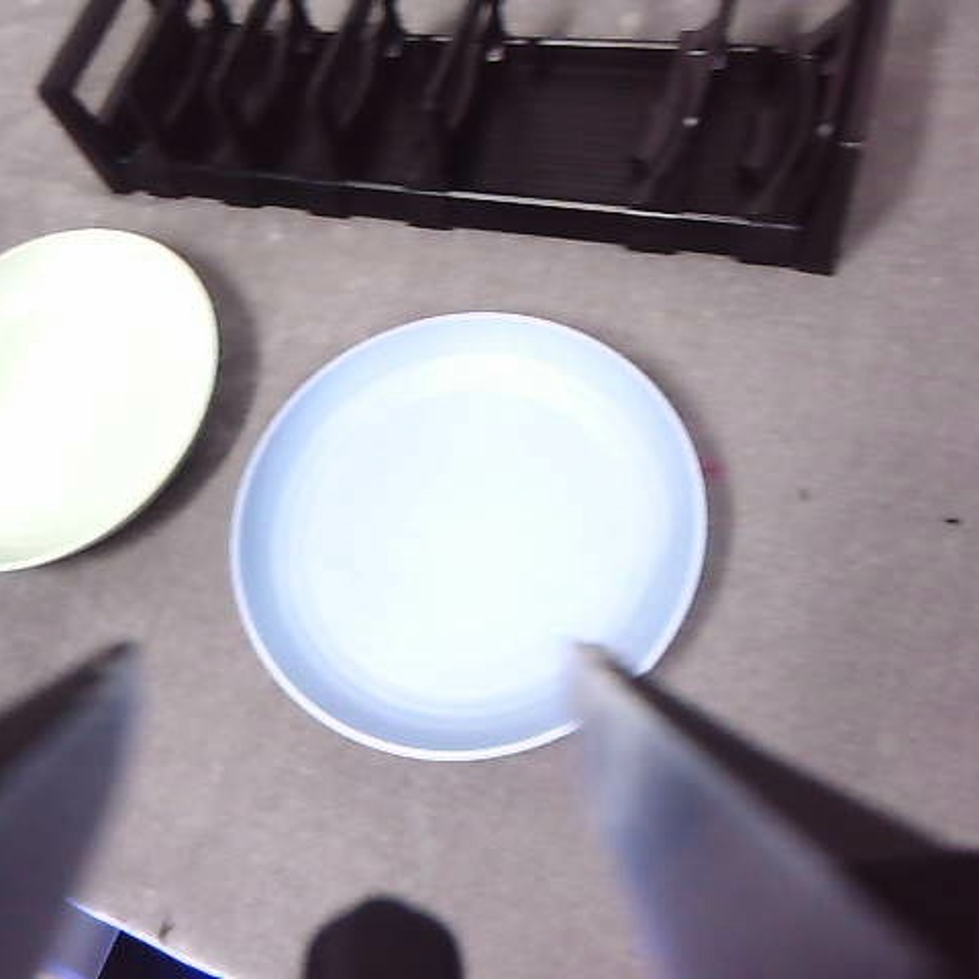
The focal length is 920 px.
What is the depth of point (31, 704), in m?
0.10
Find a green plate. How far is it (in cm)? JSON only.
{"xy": [43, 394], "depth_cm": 50.3}
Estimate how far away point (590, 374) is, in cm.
40.6
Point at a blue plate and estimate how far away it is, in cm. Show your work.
Pixel: (470, 529)
Edges: (276, 679), (658, 386)
Size in the image = √((658 − 276)² + (679 − 386)²) = 481 px
Actual size ≈ 20.1 cm
Distance = focal length × actual size / size in the image = 920 × 20.1 / 481 = 38.4 cm
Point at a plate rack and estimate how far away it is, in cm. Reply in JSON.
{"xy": [478, 115], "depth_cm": 48.6}
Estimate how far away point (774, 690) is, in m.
0.35
